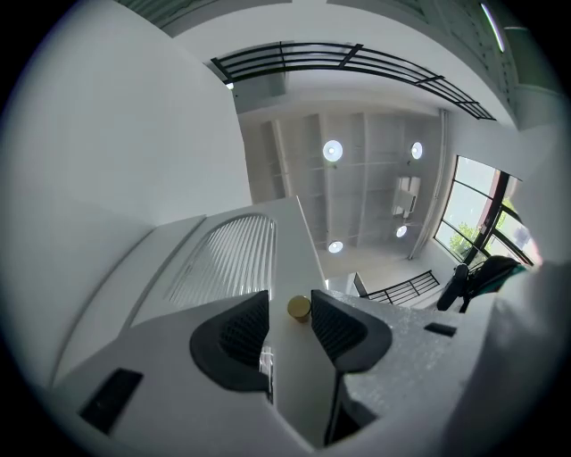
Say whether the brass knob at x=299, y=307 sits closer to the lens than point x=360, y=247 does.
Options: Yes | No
Yes
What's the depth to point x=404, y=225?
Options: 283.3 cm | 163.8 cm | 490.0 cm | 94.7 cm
490.0 cm
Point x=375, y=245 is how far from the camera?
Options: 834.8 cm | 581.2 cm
581.2 cm
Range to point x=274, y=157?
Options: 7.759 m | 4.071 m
4.071 m
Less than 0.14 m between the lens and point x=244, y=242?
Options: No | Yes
No
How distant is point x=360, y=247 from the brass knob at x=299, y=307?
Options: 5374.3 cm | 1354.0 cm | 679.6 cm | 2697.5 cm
679.6 cm
